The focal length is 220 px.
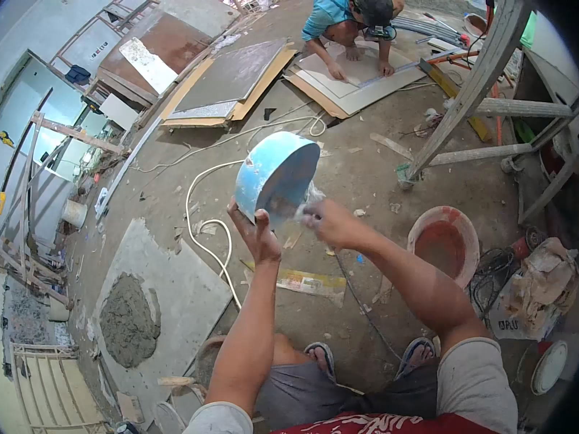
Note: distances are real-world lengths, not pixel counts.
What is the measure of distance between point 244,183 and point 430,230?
60.3 cm

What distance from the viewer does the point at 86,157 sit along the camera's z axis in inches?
113.31

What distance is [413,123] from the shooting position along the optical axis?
85.0 centimetres

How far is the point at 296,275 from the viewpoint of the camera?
0.800m

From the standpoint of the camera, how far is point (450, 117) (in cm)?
29.9

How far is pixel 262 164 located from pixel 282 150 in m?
0.034

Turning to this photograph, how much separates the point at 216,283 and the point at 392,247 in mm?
769

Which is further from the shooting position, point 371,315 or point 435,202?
point 435,202

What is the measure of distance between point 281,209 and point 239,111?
3.231 feet

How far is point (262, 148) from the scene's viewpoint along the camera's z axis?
30.2 centimetres

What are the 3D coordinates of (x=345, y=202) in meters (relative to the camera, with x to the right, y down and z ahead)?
(0.214, -0.056, 0.831)

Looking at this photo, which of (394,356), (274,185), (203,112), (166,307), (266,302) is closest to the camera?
(266,302)

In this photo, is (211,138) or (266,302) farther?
(211,138)

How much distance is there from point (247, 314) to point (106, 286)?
1.578 meters

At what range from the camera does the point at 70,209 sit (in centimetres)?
181.0

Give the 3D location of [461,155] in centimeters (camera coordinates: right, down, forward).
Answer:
(51.2, -18.0, 49.3)

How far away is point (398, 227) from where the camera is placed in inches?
28.59

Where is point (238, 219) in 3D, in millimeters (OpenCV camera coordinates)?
(-83, 4, 360)

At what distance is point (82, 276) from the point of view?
5.010ft

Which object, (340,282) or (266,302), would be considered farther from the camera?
(340,282)

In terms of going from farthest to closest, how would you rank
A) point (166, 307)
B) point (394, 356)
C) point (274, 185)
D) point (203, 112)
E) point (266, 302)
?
point (203, 112), point (166, 307), point (394, 356), point (274, 185), point (266, 302)

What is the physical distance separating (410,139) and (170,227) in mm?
1308

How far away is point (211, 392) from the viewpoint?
24.5 centimetres
